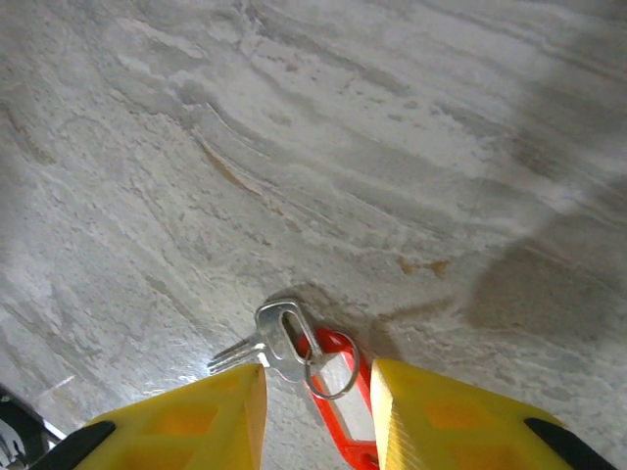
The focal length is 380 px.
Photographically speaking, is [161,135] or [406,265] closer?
[406,265]

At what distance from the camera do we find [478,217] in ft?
0.265

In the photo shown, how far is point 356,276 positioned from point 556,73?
60mm

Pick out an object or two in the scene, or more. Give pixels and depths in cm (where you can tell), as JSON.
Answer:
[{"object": "red tag", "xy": [345, 416], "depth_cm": 11.5}, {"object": "silver key", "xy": [277, 338], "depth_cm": 11.8}, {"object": "small wire keyring", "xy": [334, 366]}]

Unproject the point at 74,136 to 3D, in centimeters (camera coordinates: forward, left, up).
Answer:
(13.5, 8.6, 3.5)

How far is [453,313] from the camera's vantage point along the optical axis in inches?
3.52

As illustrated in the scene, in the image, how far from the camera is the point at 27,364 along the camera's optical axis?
215 mm

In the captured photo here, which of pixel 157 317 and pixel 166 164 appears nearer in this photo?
pixel 166 164

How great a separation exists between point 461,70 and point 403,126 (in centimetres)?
1.5

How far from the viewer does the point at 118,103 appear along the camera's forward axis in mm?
120

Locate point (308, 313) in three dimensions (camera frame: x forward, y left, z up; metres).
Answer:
(0.110, 0.002, -0.022)

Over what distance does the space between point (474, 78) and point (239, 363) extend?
0.356 ft

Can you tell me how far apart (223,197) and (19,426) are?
24.0 centimetres

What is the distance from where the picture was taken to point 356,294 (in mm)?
100

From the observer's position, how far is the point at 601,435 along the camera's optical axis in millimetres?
82

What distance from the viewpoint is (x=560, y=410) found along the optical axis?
0.084m

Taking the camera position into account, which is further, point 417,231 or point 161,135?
point 161,135

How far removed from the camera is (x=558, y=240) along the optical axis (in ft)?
0.246
